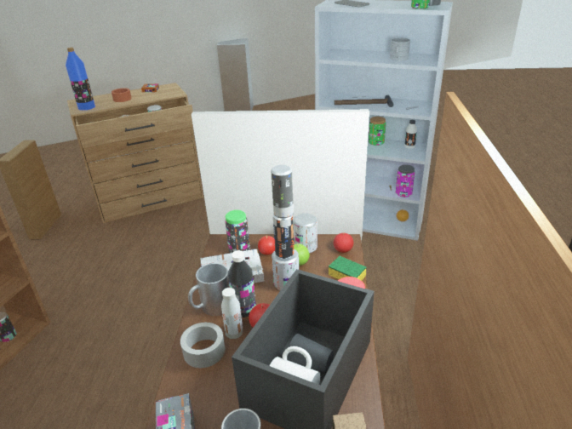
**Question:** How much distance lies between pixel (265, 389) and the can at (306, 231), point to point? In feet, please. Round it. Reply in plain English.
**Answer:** The estimated distance from the can at (306, 231) to pixel (265, 389) is 2 feet.

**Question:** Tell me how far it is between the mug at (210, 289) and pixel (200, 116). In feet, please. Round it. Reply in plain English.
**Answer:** From the mug at (210, 289) to pixel (200, 116) it is 2 feet.

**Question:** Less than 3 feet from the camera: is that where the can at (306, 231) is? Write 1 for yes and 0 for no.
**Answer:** 0

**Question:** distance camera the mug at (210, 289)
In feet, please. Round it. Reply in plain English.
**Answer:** The mug at (210, 289) lies at roughly 4 feet from the camera.

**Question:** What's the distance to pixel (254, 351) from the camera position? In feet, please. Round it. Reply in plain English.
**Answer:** From the lens, pixel (254, 351) is about 3 feet away.

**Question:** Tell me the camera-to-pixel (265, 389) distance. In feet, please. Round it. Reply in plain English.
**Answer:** The camera is separated from pixel (265, 389) by 3 feet.

